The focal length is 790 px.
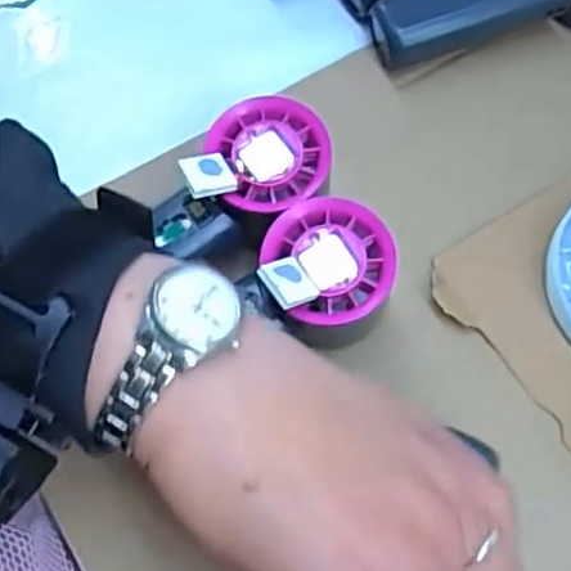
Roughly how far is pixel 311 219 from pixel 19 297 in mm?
149

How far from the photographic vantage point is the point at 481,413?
0.366 metres

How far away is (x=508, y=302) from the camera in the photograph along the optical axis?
0.376 meters

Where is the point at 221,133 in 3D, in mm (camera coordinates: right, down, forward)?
(-29, -69, 363)

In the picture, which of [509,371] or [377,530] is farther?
[509,371]

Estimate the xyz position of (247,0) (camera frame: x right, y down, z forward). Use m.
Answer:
(-0.021, -0.161, 0.451)

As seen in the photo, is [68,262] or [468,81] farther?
[468,81]

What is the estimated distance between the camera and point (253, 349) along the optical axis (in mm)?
242

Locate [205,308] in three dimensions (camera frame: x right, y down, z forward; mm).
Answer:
(-23, 7, 230)

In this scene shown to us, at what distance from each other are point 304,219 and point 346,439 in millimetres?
128

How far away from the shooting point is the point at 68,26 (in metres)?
0.440

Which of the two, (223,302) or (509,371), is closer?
(223,302)

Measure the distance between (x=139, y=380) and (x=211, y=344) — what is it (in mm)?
23

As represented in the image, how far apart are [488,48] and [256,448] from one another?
298 mm

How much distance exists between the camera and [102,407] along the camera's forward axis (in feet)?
0.747

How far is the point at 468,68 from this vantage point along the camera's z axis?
1.436 feet

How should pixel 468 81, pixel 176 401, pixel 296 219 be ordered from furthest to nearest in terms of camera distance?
pixel 468 81 > pixel 296 219 > pixel 176 401

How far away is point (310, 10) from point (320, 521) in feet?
1.015

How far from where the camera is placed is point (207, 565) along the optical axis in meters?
0.346

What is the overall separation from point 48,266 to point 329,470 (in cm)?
10.3

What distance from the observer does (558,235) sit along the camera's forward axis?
384 mm

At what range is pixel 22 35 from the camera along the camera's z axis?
438 millimetres

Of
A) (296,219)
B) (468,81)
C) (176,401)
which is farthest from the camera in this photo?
(468,81)
